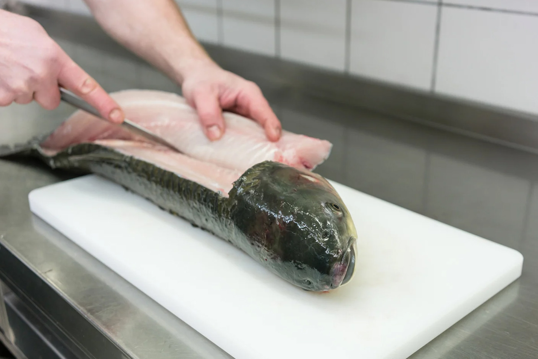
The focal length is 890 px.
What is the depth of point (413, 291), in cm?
95.7
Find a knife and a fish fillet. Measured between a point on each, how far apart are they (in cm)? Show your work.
Knife: at (124, 124), depth ≈ 118.5 cm
Fish fillet: at (191, 133), depth ≈ 120.3 cm
Difference in the image plane ≈ 8.8 cm
Depth difference = 120.3 - 118.5 = 1.8 cm
Straight-line distance = √(difference in the image plane² + depth difference²) = √(8.8² + 1.8²) = 9.0 cm
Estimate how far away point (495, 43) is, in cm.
130.4
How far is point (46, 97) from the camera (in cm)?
116.0
